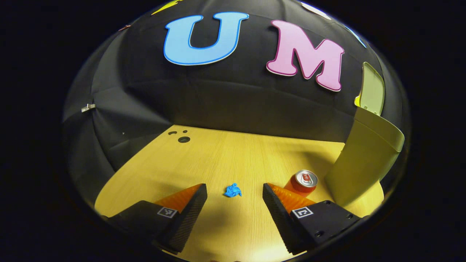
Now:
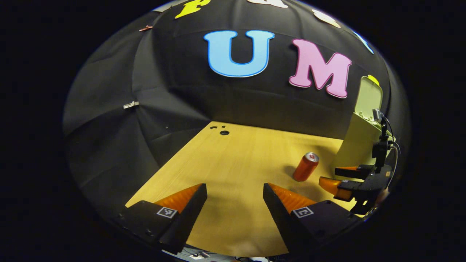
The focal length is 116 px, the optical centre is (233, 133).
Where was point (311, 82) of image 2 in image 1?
[297, 70]
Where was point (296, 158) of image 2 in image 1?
[278, 171]
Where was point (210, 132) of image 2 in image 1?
[167, 138]
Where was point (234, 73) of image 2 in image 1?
[193, 60]
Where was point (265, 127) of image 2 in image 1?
[236, 131]
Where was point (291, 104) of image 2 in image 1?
[270, 99]
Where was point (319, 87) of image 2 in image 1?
[307, 76]
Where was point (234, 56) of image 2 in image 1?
[194, 40]
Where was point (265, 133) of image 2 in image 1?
[236, 137]
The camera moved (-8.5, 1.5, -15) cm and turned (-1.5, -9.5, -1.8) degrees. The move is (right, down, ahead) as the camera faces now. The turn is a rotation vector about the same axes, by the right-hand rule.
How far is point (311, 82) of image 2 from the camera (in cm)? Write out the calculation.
Same point in image 1: (297, 70)
Lens distortion: too large to triangulate
Depth ≈ 42.9 cm
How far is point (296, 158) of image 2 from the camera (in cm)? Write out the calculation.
Same point in image 1: (278, 171)
Lens distortion: too large to triangulate
Depth ≈ 46.5 cm
